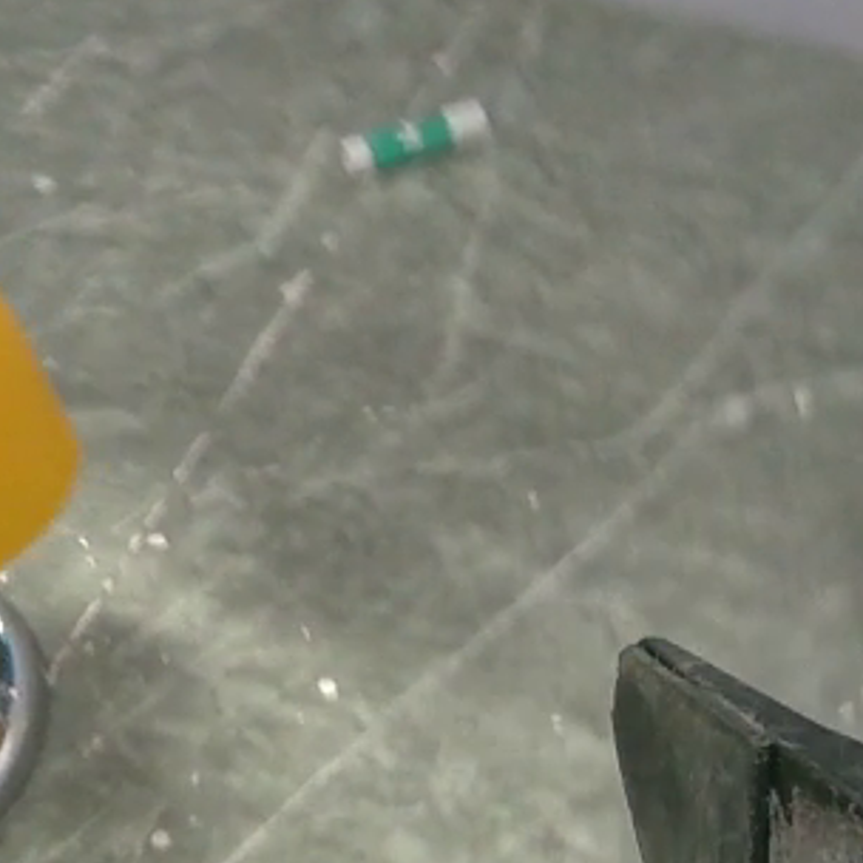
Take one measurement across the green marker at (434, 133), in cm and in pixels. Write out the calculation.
Real size ≈ 8.5 cm
Edge pixels: (343, 162), (487, 117)
Size in pixels = √((487 − 343)² + (162 − 117)²) = 151 px
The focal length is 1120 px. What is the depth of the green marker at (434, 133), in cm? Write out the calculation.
Distance = focal length × real size ÷ size in pixels = 1120 × 8.5 ÷ 151 = 63.0 cm
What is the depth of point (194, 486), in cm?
54.4
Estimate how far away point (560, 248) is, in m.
0.595
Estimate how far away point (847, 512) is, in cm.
50.4
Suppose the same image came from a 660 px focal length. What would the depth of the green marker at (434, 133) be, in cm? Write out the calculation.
Distance = focal length × real size ÷ size in pixels = 660 × 8.5 ÷ 151 = 37.2 cm
